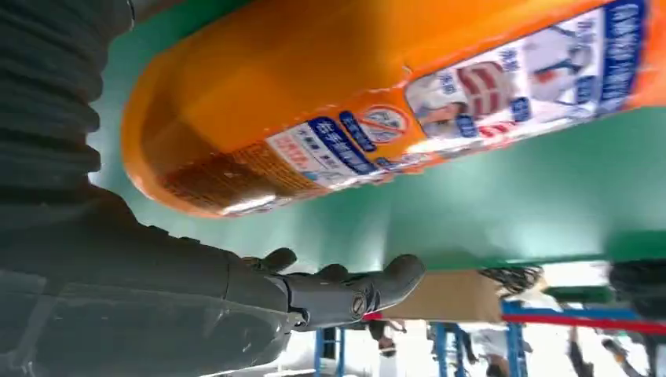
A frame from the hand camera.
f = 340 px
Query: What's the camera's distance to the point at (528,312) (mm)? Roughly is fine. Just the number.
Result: 2007
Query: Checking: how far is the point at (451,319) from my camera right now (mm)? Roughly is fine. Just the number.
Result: 709
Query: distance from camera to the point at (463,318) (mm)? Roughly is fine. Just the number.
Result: 699
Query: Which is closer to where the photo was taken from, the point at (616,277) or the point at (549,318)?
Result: point at (616,277)
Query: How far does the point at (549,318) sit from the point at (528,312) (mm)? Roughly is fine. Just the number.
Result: 106
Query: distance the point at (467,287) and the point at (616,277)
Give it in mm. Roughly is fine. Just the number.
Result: 271
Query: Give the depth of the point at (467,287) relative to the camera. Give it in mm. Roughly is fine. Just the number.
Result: 715
